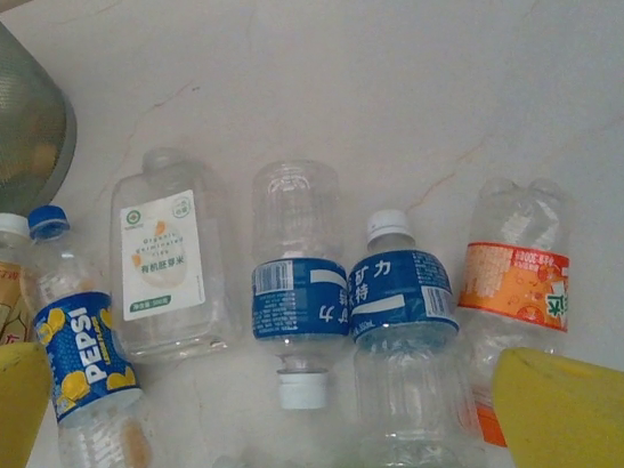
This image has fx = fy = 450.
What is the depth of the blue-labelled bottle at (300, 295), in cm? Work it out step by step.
Real span ≈ 16.0 cm
Endpoints: (300, 161), (300, 409)
Span in pixels = 409 - 161 = 248 px
Distance from the camera = focal length · real span / span in pixels = 450 · 16.0 / 248 = 29.0 cm
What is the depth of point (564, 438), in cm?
7.3
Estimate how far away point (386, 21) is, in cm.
41.2
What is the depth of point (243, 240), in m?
0.36
